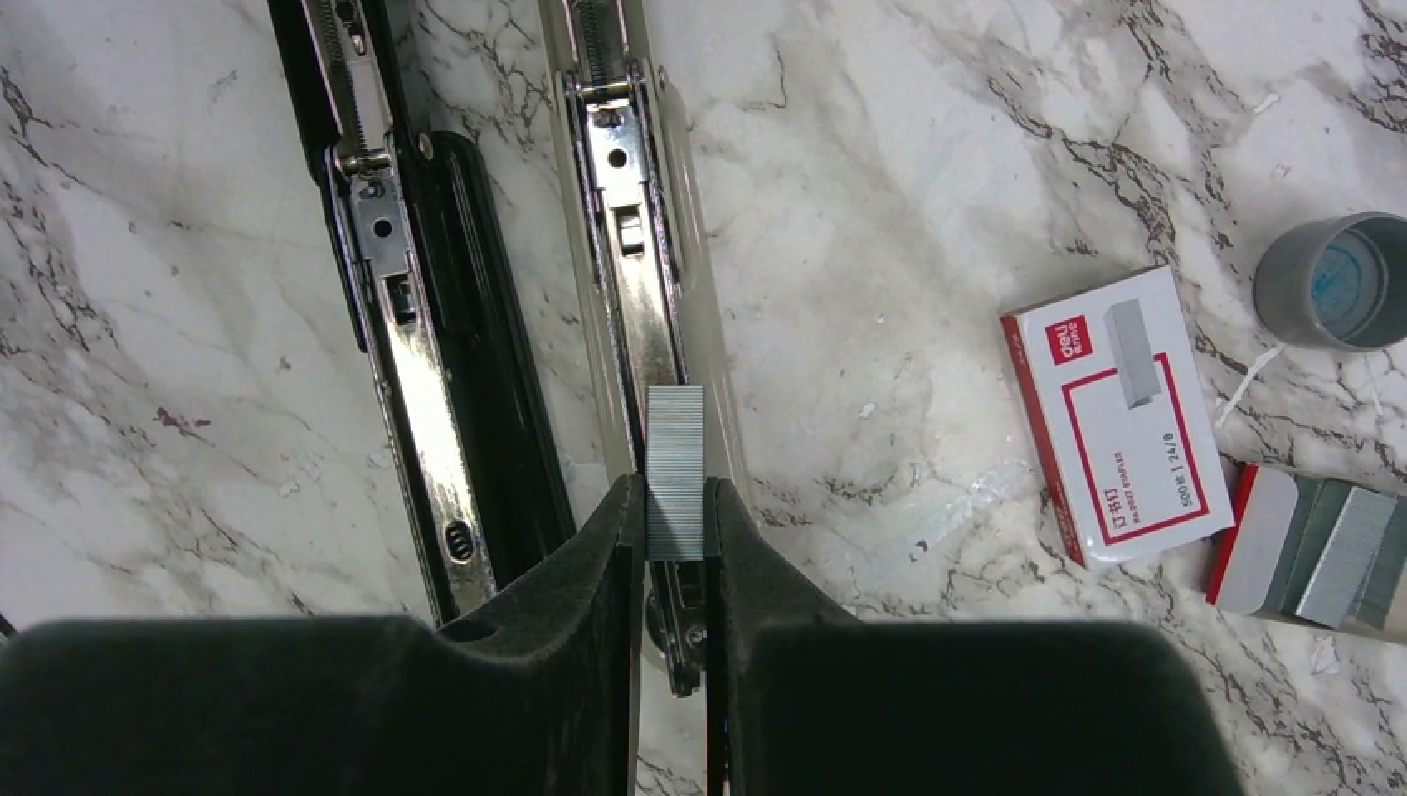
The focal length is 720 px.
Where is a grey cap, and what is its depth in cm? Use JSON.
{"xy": [1341, 279], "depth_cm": 16.9}
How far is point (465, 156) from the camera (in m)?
0.17
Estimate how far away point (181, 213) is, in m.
0.18
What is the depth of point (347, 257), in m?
0.15
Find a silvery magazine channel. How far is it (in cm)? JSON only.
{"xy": [631, 249], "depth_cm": 15.9}
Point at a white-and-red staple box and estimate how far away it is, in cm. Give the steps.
Position in the image: (1115, 415)
Edge pixels: (1085, 292), (1158, 550)
Apparent size = √((1158 − 1085)² + (550 − 292)²) = 268 px
Actual size ≈ 6.8 cm
Distance = focal length × actual size ÷ apparent size = 720 × 6.8 ÷ 268 = 18.3 cm
